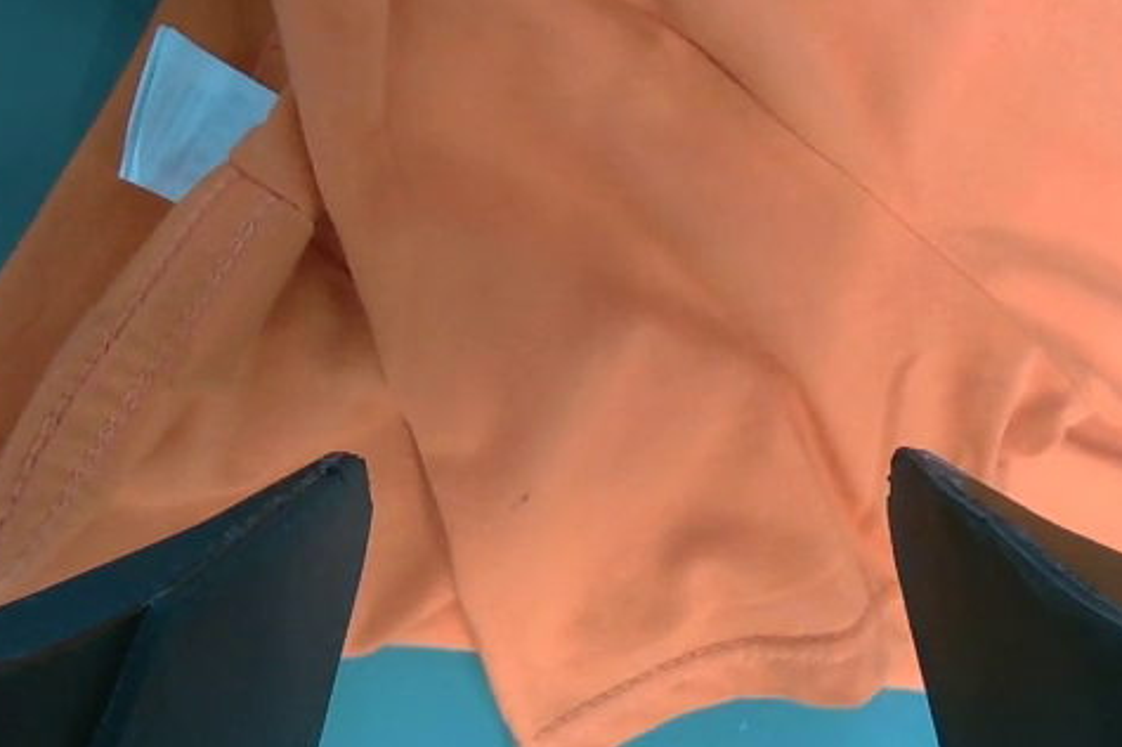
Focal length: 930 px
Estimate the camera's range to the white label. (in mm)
153 millimeters

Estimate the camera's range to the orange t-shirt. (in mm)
184 millimeters

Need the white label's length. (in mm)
25 millimeters

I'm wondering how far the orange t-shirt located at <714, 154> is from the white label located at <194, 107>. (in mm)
95 millimeters

